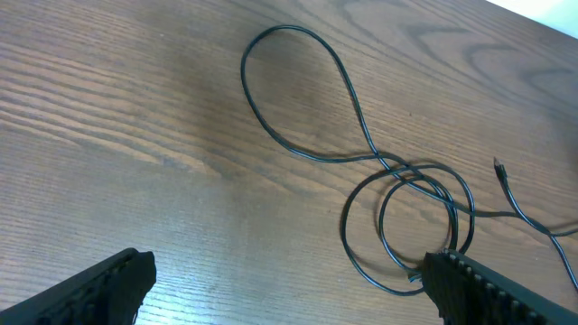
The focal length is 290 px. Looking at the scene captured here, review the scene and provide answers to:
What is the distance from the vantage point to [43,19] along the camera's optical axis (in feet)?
0.930

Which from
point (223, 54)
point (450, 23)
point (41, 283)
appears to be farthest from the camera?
point (450, 23)

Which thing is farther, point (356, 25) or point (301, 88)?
point (356, 25)

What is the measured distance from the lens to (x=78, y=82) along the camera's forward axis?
0.282 metres

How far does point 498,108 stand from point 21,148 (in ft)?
1.857

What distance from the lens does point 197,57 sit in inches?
12.45

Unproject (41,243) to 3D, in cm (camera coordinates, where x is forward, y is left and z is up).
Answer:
(25.5, 21.9, -7.1)

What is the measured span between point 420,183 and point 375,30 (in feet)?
0.676

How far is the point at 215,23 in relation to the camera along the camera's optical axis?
327 millimetres

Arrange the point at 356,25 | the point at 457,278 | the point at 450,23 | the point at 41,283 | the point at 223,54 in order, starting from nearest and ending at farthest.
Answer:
1. the point at 457,278
2. the point at 41,283
3. the point at 223,54
4. the point at 356,25
5. the point at 450,23

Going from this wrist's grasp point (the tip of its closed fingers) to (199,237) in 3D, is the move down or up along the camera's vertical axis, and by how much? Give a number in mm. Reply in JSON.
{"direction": "down", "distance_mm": 40}

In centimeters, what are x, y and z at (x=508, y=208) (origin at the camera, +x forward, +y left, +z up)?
(39.3, -29.3, -6.1)

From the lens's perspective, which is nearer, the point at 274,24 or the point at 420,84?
the point at 274,24

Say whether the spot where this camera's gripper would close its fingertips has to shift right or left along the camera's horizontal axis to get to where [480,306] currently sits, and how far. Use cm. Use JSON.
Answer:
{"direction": "right", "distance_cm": 4.7}

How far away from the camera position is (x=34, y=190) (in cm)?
26.0

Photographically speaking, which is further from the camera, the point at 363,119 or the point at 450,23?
the point at 450,23

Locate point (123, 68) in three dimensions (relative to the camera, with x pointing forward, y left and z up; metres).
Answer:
(0.295, 0.170, 0.096)

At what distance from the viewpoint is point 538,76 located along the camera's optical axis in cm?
44.7

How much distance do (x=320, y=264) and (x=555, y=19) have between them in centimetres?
52.7

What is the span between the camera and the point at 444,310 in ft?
0.284

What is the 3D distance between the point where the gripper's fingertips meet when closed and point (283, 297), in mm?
231

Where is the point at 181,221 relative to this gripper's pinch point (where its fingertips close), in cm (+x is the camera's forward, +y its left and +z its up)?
(19.2, 10.6, -2.4)

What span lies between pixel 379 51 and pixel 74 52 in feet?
1.123

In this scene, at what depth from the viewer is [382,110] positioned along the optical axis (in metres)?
0.366

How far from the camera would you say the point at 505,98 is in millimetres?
422

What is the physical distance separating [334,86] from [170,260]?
0.856ft

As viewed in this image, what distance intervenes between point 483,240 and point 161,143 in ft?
1.328
